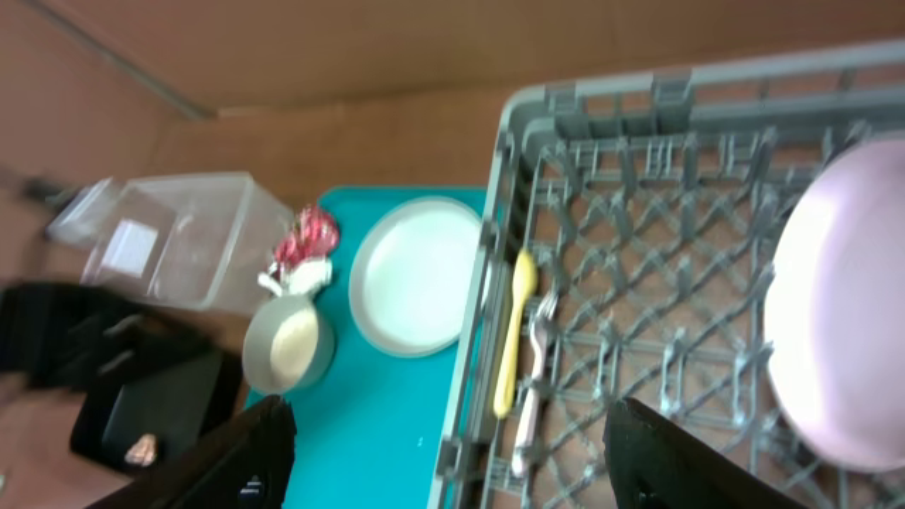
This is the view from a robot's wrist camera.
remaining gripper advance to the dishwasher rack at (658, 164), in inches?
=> About 14.8 in along the axis.
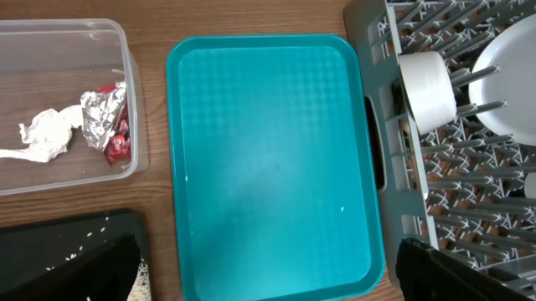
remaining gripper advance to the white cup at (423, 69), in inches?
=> About 11.0 in along the axis.
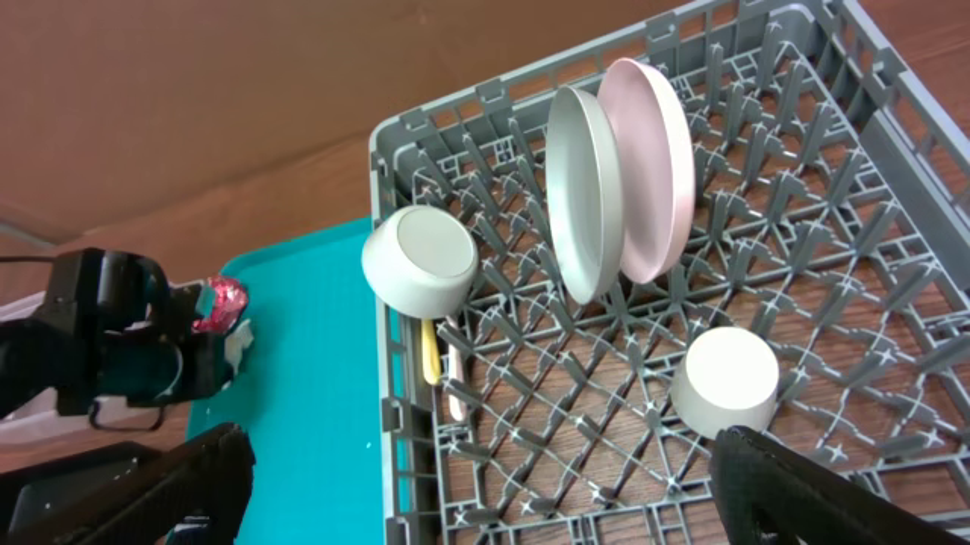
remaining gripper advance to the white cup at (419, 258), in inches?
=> About 13.7 in along the axis.
